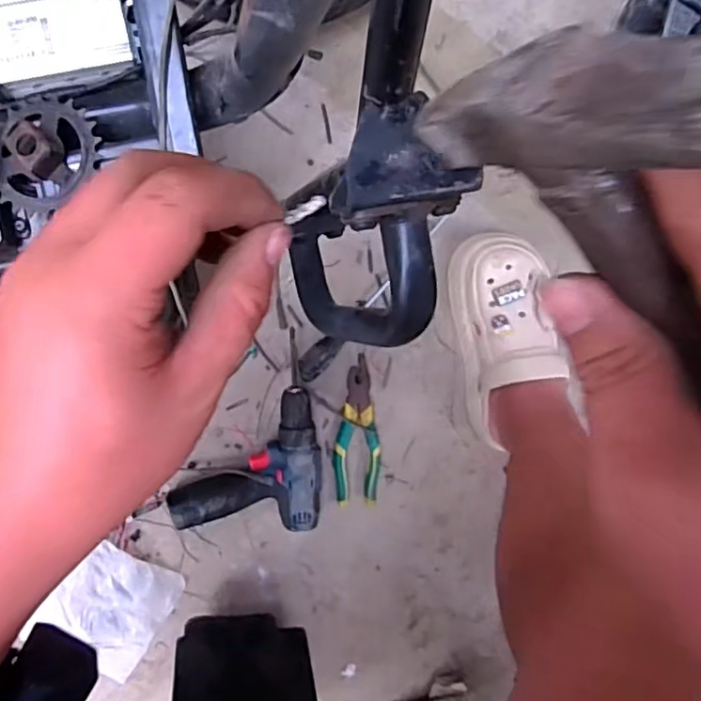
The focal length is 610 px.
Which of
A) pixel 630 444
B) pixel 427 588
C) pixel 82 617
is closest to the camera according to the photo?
pixel 630 444

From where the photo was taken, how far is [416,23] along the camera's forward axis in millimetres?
198

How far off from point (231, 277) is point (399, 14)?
0.095 metres

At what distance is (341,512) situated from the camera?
82.5 centimetres

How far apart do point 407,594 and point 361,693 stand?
0.171 metres

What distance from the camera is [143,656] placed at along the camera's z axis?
2.659 ft

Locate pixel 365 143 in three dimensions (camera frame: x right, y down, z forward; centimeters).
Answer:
(0.3, -7.5, 22.3)

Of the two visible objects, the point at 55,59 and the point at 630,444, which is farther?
the point at 55,59

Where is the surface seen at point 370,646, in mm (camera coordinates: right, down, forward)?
(20, 424, 889)

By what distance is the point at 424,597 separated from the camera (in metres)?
0.884

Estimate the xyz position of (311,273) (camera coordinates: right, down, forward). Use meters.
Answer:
(-0.027, -0.046, 0.368)

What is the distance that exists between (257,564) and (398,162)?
71.2 cm

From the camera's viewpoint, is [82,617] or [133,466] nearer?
[133,466]

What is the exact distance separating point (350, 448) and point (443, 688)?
1.291 feet

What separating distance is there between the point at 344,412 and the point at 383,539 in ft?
0.641

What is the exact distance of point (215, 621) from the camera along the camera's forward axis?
0.753m

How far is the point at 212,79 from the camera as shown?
0.426 metres

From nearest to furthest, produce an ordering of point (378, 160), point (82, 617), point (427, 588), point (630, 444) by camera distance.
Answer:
point (630, 444)
point (378, 160)
point (82, 617)
point (427, 588)

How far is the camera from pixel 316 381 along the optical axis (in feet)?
2.585

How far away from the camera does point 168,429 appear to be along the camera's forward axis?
0.181 meters

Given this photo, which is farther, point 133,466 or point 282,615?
point 282,615

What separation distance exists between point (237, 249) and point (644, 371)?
11.9 centimetres

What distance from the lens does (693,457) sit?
0.152m
